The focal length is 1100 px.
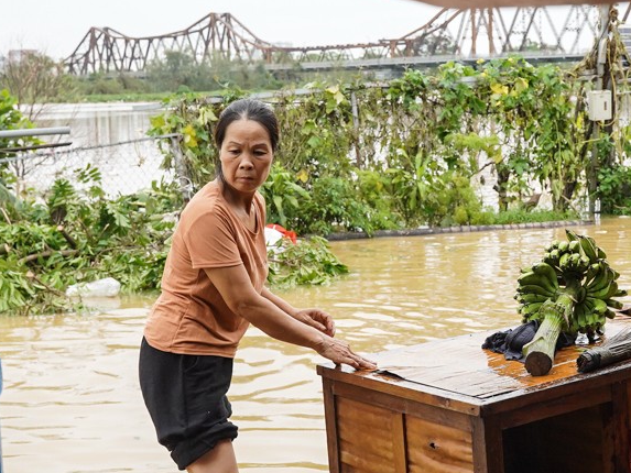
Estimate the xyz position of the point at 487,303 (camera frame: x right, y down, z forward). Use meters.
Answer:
(1.53, 0.60, 9.78)

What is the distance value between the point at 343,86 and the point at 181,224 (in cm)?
1187

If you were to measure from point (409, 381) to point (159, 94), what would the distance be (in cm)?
1293

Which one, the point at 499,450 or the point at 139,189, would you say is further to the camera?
the point at 139,189

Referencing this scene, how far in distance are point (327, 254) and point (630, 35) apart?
26.7 ft

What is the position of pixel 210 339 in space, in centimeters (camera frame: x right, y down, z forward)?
(-40, 39, 418)

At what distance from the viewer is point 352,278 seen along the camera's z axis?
11579 millimetres

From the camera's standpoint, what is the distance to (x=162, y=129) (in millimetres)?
15017

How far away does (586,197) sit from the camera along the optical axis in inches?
631

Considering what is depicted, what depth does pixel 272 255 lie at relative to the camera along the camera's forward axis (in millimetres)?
11617

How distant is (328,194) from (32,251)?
4.46m

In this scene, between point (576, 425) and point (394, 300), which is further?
point (394, 300)

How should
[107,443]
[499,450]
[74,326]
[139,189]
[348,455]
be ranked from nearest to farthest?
[499,450], [348,455], [107,443], [74,326], [139,189]

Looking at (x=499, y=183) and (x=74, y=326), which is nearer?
(x=74, y=326)

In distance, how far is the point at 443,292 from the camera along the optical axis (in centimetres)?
1049

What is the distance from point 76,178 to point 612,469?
34.5 ft

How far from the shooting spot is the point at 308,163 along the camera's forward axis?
15.6 metres

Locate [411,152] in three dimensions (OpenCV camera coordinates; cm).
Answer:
(138, -121, 1589)

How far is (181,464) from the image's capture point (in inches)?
165

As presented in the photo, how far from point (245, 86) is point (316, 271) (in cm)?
925

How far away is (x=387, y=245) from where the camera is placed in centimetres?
1402

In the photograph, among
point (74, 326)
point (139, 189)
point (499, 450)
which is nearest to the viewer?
point (499, 450)

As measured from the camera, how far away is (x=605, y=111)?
15.6 m
